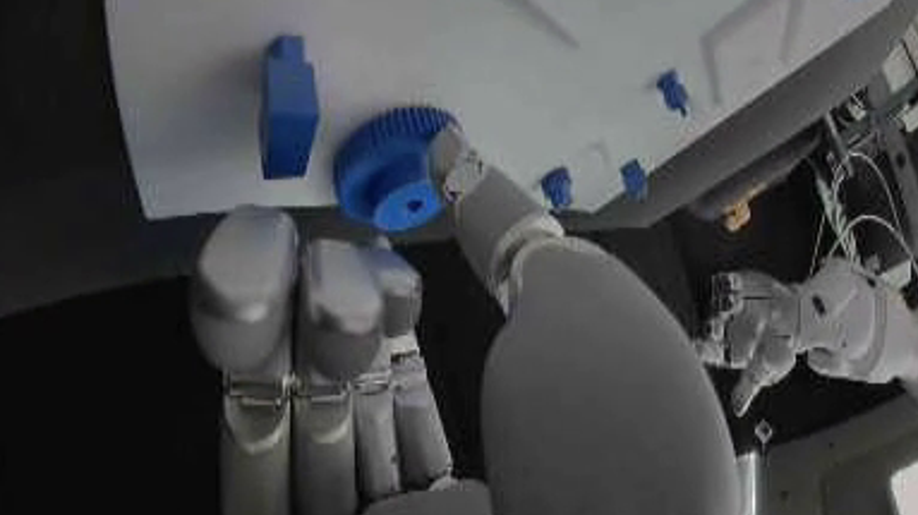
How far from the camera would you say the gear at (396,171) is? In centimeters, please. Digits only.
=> 12.2
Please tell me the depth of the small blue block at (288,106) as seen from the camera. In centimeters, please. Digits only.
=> 6.3
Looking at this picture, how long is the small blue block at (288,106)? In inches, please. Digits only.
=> 1.2
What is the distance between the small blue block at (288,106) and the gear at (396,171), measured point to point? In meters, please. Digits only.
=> 0.061
